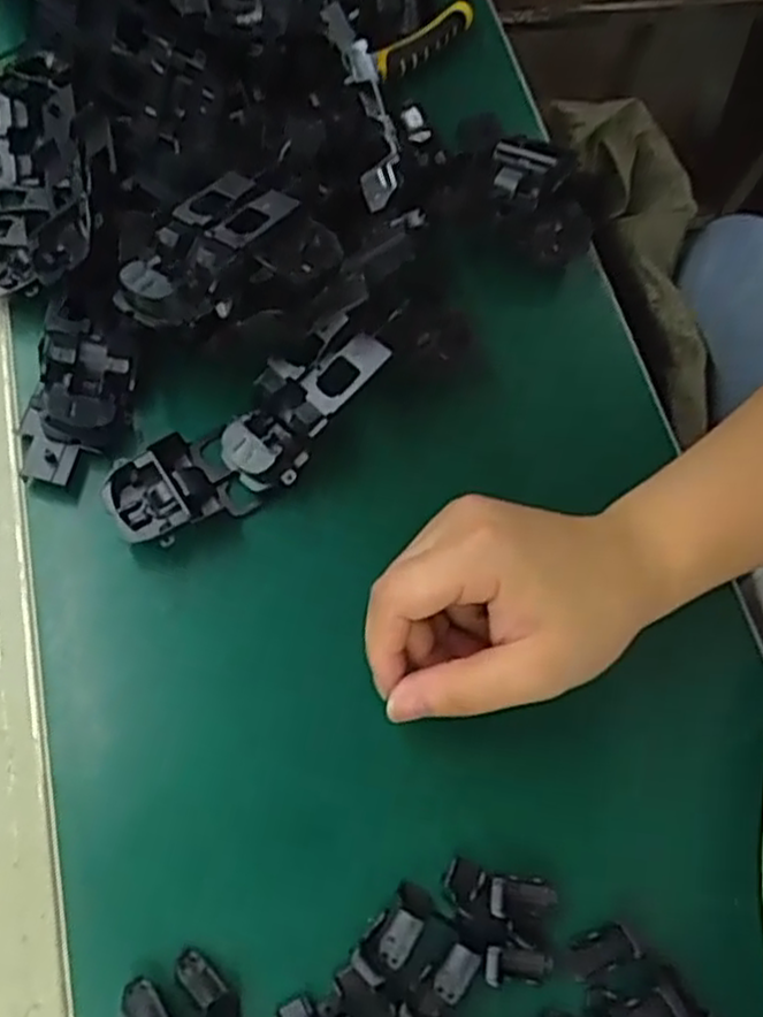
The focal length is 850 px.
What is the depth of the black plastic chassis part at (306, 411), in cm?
35.8
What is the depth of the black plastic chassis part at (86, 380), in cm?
37.2
